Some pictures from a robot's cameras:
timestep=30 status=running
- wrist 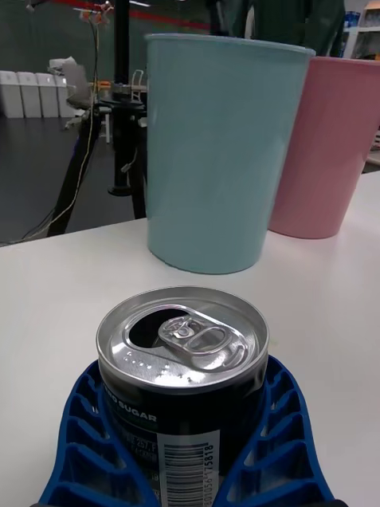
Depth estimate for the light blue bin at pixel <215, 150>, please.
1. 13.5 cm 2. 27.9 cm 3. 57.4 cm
2. 27.9 cm
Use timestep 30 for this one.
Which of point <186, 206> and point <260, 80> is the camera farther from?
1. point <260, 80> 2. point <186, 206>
2. point <186, 206>
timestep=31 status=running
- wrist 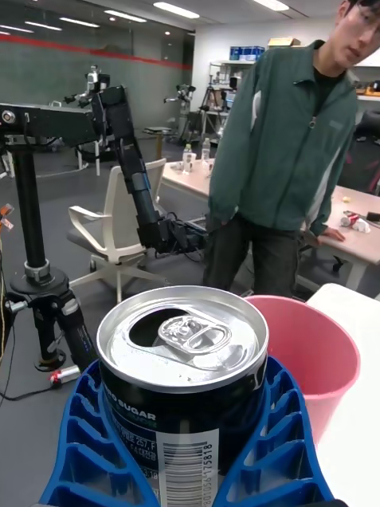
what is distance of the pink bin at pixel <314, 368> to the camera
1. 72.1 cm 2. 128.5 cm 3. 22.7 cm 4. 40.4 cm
4. 40.4 cm
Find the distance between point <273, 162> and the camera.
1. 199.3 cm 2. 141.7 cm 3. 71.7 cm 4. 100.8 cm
4. 100.8 cm
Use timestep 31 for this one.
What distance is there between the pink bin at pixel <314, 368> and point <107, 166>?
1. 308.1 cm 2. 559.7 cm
2. 559.7 cm
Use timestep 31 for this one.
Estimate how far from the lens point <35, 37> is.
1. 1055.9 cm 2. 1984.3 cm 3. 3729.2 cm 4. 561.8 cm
4. 561.8 cm
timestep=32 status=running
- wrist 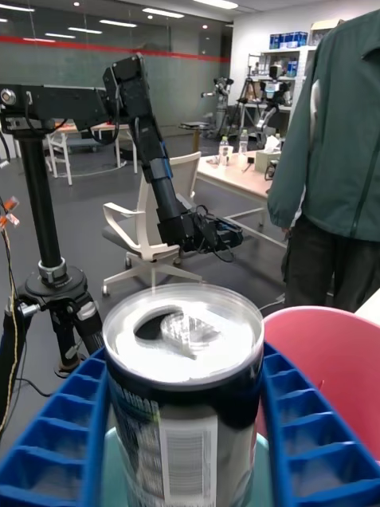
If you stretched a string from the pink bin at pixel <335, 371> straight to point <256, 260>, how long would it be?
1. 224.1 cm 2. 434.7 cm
1. 224.1 cm
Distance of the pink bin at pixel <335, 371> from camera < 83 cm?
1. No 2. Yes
2. Yes
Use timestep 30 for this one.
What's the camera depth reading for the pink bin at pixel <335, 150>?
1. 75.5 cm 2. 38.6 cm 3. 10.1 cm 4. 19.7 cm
2. 38.6 cm
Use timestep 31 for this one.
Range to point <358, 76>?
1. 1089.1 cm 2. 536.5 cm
2. 536.5 cm
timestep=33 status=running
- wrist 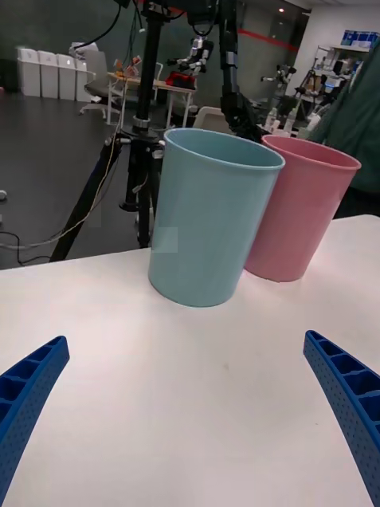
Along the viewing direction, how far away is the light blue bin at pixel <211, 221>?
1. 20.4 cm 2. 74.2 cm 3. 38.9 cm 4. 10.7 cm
3. 38.9 cm
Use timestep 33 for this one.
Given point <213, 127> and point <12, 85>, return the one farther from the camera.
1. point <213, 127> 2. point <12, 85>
2. point <12, 85>
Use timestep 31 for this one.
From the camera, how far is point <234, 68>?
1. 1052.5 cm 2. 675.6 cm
2. 675.6 cm
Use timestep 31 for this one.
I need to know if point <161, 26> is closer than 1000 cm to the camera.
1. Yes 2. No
1. Yes
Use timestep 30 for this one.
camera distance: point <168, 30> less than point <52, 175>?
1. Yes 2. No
2. No
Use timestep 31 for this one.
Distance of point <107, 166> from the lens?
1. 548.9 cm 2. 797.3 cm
1. 548.9 cm
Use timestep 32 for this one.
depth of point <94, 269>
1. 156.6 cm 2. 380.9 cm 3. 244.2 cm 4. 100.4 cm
3. 244.2 cm
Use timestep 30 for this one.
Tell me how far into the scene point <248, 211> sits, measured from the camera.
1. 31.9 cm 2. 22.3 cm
1. 31.9 cm
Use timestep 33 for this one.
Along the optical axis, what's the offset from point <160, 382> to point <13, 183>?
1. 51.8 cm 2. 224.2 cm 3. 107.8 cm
2. 224.2 cm
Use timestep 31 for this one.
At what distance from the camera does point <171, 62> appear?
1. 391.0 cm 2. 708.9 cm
2. 708.9 cm
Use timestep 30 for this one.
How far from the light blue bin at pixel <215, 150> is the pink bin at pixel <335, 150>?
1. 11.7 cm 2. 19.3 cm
2. 19.3 cm
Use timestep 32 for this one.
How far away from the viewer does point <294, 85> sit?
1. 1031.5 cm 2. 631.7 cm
2. 631.7 cm
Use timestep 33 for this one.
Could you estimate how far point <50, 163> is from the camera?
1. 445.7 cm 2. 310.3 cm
2. 310.3 cm
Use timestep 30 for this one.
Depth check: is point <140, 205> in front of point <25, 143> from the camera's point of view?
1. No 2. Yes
2. Yes
